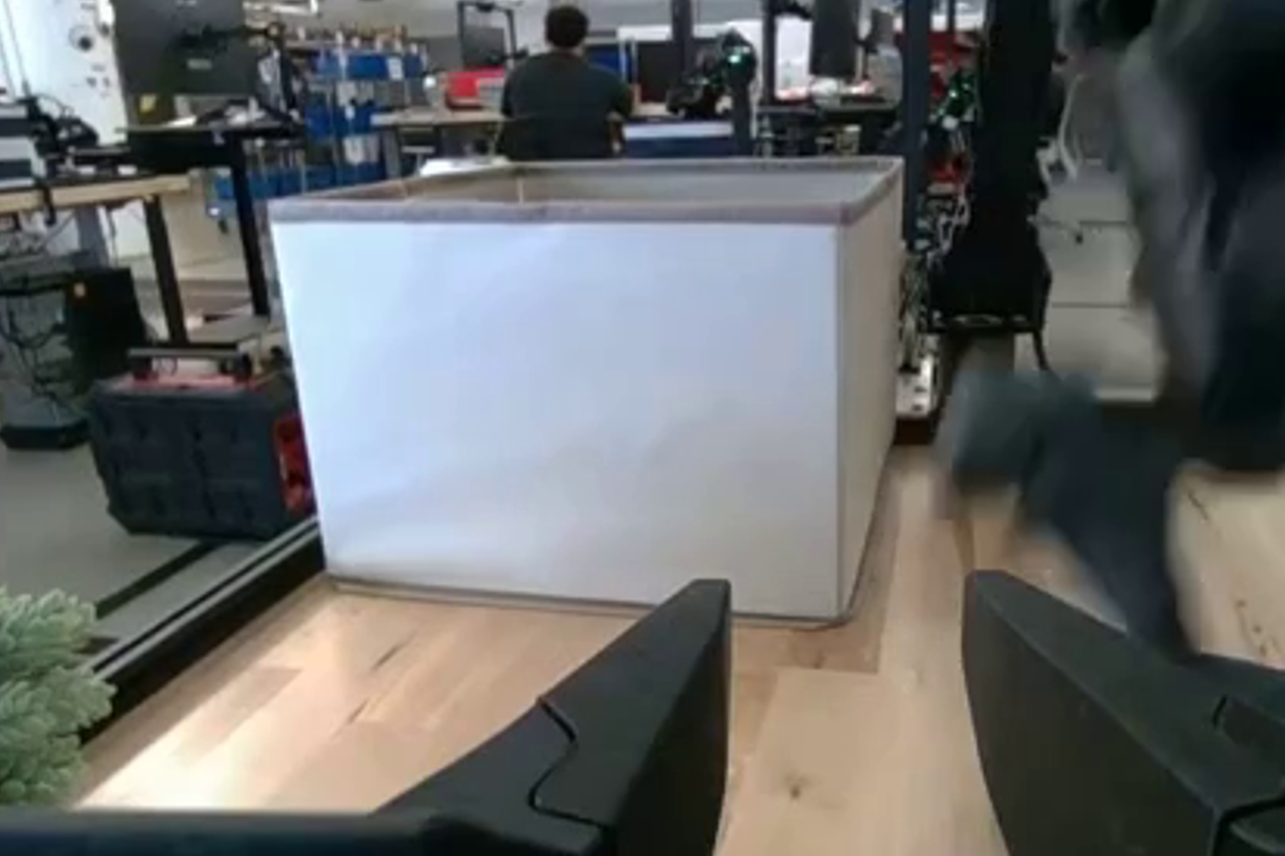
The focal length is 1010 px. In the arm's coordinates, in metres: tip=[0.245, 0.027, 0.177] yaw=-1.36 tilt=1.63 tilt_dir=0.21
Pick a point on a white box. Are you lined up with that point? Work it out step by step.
White box: pixel (598, 334)
Spot straight below the gripper: below the picture
Offset right in the picture ≈ -0.090 m
Offset up in the picture ≈ 0.369 m
Picture right, in the arm's axes = (cos(yaw), sin(yaw)) = (cos(-1.36), sin(-1.36)) = (0.209, -0.978)
Picture up, in the arm's axes = (-sin(yaw), cos(yaw)) = (0.978, 0.209)
Move = offset right · picture right + offset up · picture up = -0.090 · (0.209, -0.978) + 0.369 · (0.978, 0.209) = (0.342, 0.165) m
Target = tip + move = (0.245, 0.027) + (0.342, 0.165) = (0.587, 0.192) m
Length of the move = √(0.342² + 0.165²) = 0.380 m
Lined up (within 0.02 m)? 0.380 ≥ 0.02, so no
